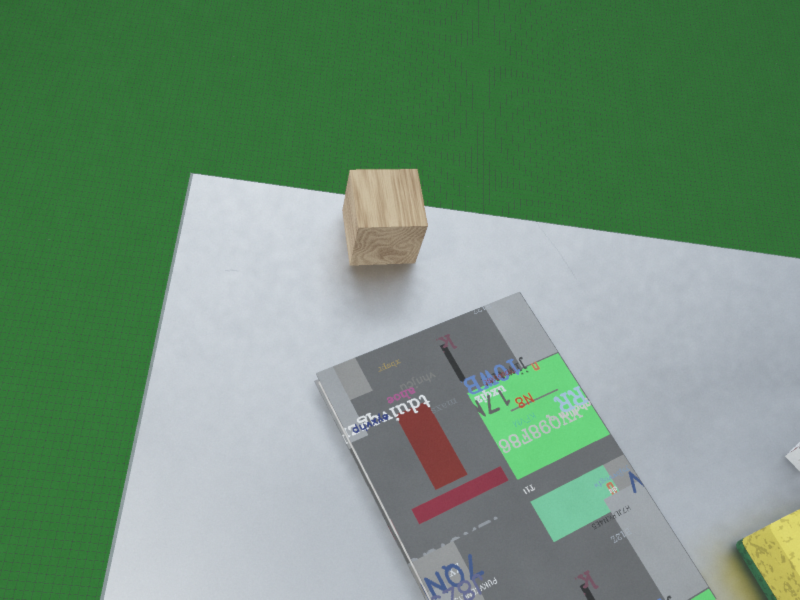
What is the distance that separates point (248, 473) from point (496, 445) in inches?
5.08

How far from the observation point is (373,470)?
1.459ft

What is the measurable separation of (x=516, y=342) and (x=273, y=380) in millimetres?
137

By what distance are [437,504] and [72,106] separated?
1482 millimetres

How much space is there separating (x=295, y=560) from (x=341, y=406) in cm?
8.0

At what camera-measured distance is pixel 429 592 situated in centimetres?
41.9

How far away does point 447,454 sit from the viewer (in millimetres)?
456

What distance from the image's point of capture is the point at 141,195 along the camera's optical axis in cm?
161.5

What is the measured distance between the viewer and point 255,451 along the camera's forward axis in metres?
0.450

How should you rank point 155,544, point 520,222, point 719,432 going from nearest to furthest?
point 155,544
point 719,432
point 520,222

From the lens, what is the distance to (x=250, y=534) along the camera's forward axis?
16.90 inches

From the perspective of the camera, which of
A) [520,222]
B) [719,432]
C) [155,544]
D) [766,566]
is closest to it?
[155,544]

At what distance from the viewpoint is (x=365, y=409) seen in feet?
1.511

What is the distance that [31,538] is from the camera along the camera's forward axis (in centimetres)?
129.0

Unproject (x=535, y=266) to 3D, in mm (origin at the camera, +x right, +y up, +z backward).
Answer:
(83, 20, -538)

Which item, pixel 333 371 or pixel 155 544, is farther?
pixel 333 371

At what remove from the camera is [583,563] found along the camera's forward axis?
0.439m

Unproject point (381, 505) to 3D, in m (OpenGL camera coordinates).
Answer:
(-0.009, -0.104, -0.446)

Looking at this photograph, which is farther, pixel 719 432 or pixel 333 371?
pixel 719 432

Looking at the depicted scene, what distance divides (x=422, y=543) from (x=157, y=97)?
148.5cm

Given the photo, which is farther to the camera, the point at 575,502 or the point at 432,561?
the point at 575,502

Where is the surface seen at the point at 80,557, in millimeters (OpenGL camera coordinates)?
(-468, -377, -1289)

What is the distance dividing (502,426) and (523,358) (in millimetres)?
44
